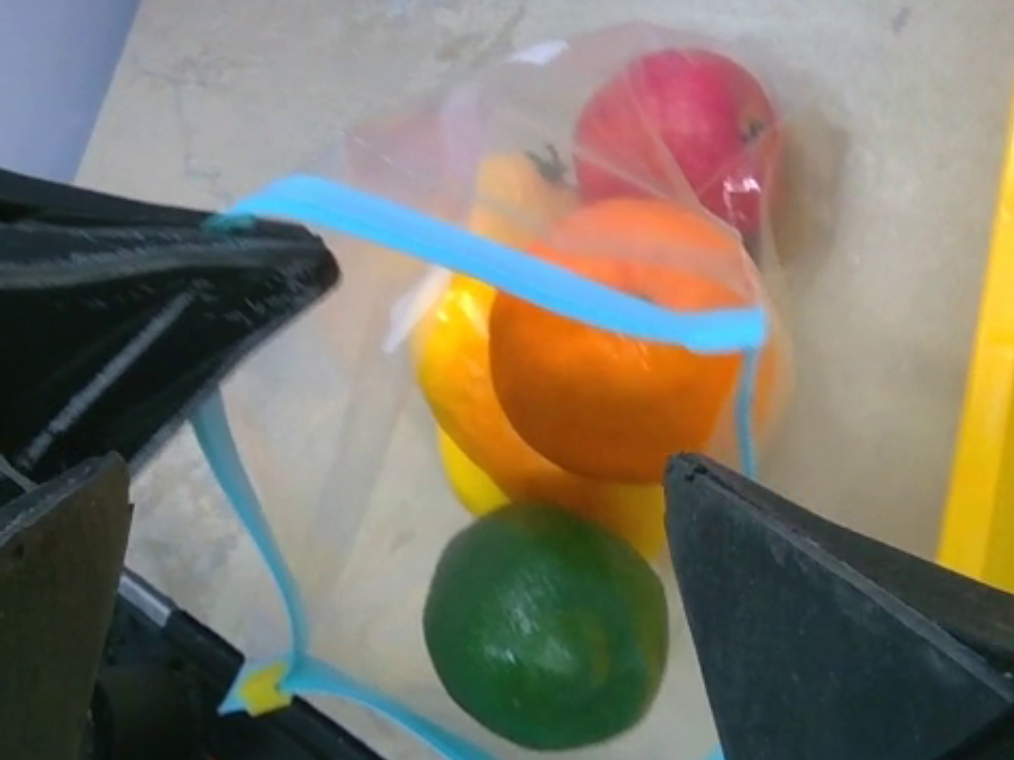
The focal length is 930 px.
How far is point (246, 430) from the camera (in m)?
0.504
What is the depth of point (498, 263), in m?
0.184
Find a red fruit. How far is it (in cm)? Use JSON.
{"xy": [682, 124], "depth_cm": 32.0}
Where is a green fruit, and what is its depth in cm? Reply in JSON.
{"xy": [547, 626], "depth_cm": 22.6}
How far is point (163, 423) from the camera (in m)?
0.200
